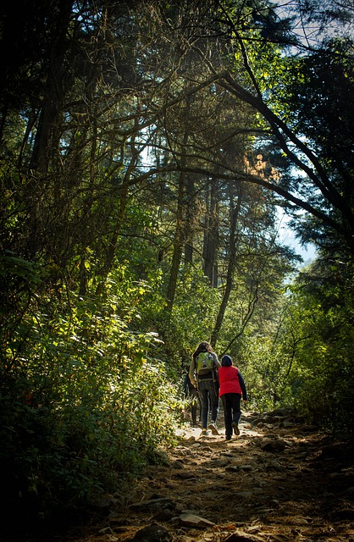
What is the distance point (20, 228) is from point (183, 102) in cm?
682

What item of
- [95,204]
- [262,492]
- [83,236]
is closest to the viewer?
[262,492]

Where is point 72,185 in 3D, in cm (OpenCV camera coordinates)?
(-163, -133, 711)

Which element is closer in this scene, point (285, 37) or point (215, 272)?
point (285, 37)

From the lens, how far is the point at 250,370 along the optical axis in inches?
906

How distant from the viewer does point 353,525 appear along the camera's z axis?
3.64 metres

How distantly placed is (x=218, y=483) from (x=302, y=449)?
280 cm

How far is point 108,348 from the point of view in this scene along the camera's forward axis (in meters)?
7.70

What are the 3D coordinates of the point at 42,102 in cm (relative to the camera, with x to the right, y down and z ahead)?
(-222, -278, 756)

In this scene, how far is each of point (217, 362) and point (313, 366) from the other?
225 centimetres

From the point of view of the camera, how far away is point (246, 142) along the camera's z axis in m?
12.6

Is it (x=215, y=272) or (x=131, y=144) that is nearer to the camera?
(x=131, y=144)

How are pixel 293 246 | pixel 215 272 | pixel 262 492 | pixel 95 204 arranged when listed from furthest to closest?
1. pixel 215 272
2. pixel 293 246
3. pixel 95 204
4. pixel 262 492

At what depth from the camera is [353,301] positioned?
8.44m

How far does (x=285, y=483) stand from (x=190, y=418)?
832 cm

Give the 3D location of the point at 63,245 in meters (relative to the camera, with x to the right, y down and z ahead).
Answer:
(-1.59, -0.36, 6.42)

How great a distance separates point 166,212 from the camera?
1842 cm

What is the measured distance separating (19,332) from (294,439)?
6319 mm

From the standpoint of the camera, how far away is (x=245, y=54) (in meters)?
9.03

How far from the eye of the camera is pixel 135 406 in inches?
278

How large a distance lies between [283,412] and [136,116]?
10413 mm

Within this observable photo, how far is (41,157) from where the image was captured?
7.75 meters

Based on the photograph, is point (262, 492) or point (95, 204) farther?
point (95, 204)
